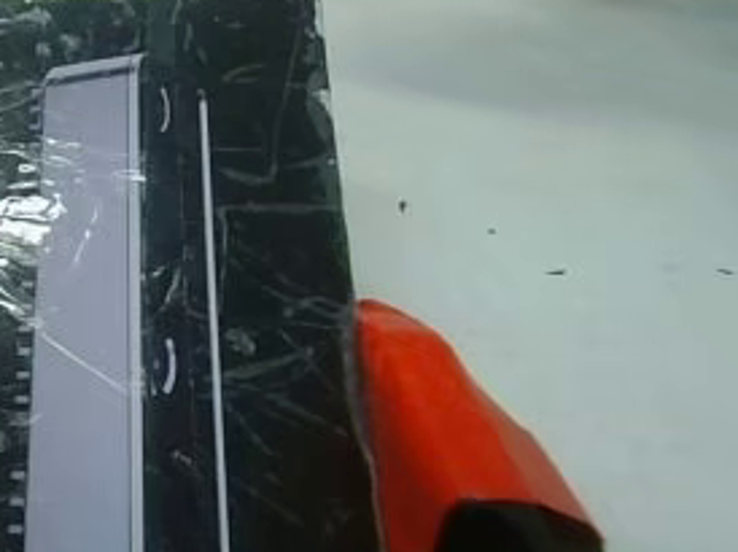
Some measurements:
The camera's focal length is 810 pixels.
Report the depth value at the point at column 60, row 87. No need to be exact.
Around 120 mm.

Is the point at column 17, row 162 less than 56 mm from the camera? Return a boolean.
False

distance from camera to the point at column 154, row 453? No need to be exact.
Around 93 mm.

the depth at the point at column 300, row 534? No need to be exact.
Around 93 mm.

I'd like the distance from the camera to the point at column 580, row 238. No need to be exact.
Around 175 mm.

